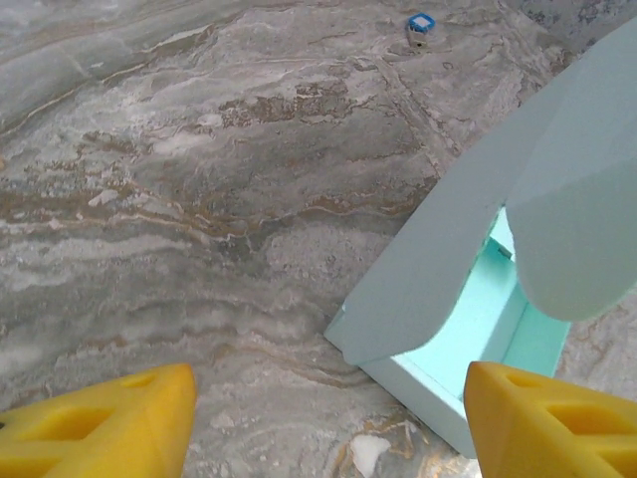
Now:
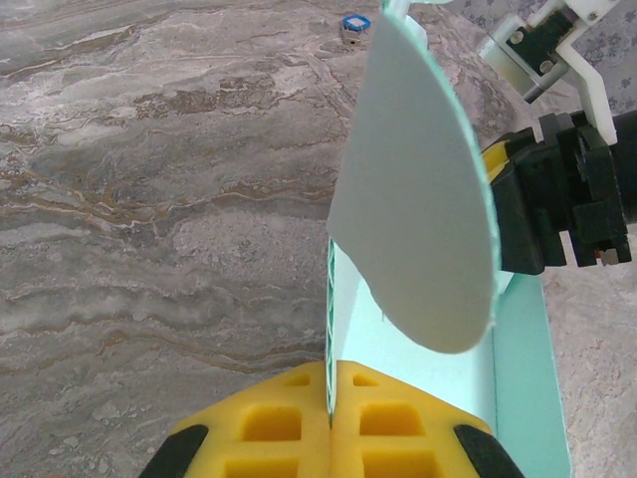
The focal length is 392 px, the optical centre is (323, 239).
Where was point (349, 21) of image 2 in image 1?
[415, 20]
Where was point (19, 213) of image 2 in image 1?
[127, 224]
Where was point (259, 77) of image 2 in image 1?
[332, 82]
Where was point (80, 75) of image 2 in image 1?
[167, 80]
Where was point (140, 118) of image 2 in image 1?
[226, 126]
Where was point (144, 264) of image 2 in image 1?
[242, 278]
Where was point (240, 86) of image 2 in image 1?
[315, 92]
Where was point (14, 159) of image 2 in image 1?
[117, 169]
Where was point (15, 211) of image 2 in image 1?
[124, 222]
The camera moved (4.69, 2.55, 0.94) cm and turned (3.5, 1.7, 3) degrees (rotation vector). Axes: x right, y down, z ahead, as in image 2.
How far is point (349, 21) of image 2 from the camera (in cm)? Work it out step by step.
In image 1: (415, 20)
Lens distortion: small
Without the rotation = (415, 20) rotated by (-3.5, -1.7, -3) degrees = (390, 48)
Parallax in x = 390 - 349 = 41 px
Pixels from centre = 390 - 323 = 67 px
Depth = (focal length * move right - pixels from centre * move ahead) / parallax = (392 * 4.69 - 67 * 0.94) / 41 = (1838.48 - 62.98) / 41 = 1775.5 / 41 = 43.3 cm
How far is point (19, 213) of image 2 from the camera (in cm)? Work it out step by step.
In image 1: (127, 224)
Lens distortion: small
Without the rotation = (127, 224) rotated by (-3.5, -1.7, -3) degrees = (112, 259)
Parallax in x = 112 - 19 = 93 px
Pixels from centre = 112 - 323 = -211 px
Depth = (focal length * move right - pixels from centre * move ahead) / parallax = (392 * 4.69 - (-211) * 0.94) / 93 = (1838.48 - (-198.34)) / 93 = 2036.82 / 93 = 21.9 cm
